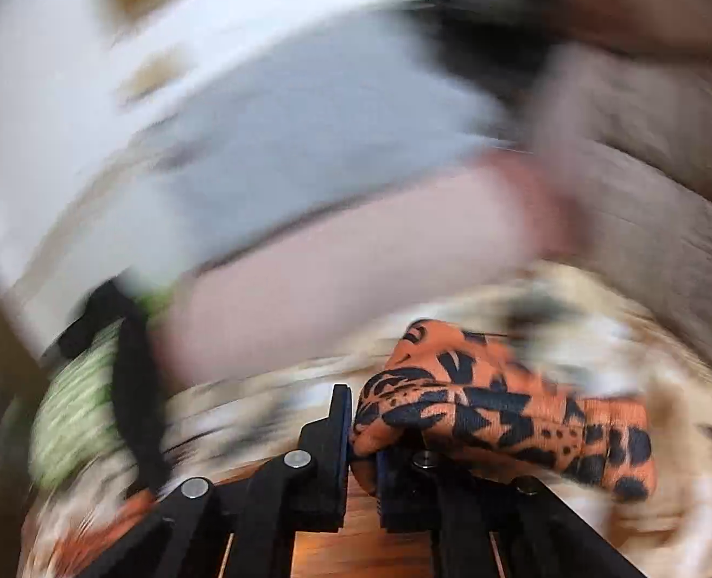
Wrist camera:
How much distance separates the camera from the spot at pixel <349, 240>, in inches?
approx. 20.8 inches

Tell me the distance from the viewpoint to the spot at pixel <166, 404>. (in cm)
approx. 52.3 centimeters

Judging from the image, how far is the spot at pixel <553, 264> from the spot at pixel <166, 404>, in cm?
approx. 70.8 centimeters

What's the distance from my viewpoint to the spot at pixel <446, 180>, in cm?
approx. 52.0 centimeters

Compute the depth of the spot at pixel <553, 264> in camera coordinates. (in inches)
approx. 17.4 inches

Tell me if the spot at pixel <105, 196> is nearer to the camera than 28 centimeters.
no

